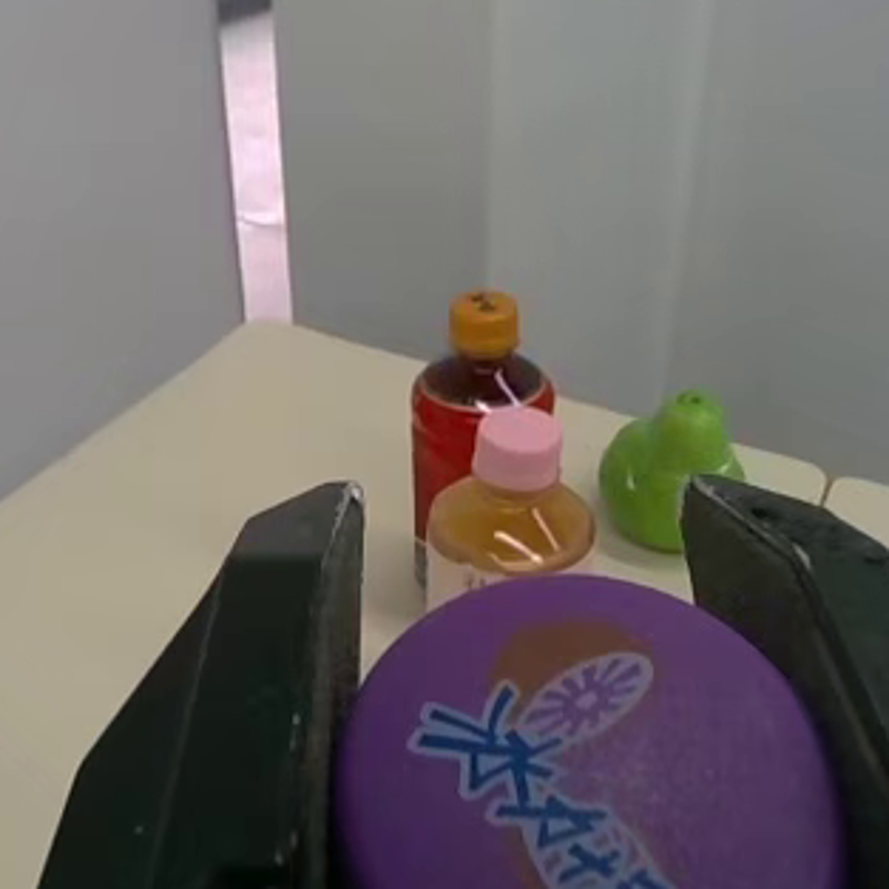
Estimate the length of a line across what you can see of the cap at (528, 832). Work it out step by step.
Physical size: about 2.9 cm
Edge pixels: (336, 832), (839, 832)
Size in the image = 839 - 336 = 503 px
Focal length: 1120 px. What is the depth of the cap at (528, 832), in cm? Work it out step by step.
Depth = focal length * physical size / size in the image = 1120 * 2.9 / 503 = 6.5 cm
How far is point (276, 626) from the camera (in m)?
0.07
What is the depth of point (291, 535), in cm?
8.2
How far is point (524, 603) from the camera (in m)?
0.08
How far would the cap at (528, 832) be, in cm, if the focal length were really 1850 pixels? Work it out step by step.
Depth = focal length * physical size / size in the image = 1850 * 2.9 / 503 = 10.7 cm
